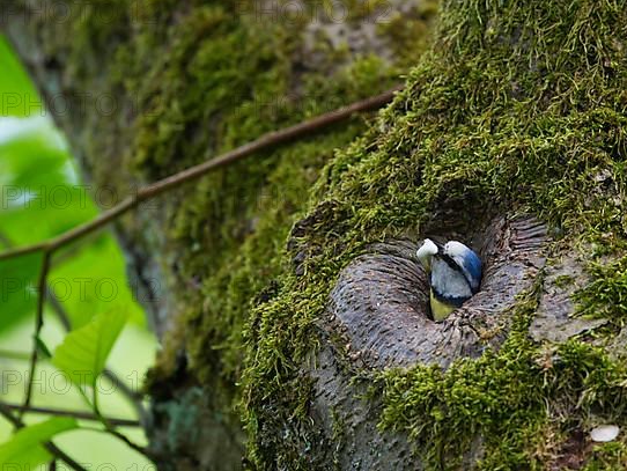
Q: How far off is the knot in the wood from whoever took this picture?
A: Roughly 68.0 cm
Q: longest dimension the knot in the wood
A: Roughly 11.3 cm
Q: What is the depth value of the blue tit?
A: Roughly 67.1 cm
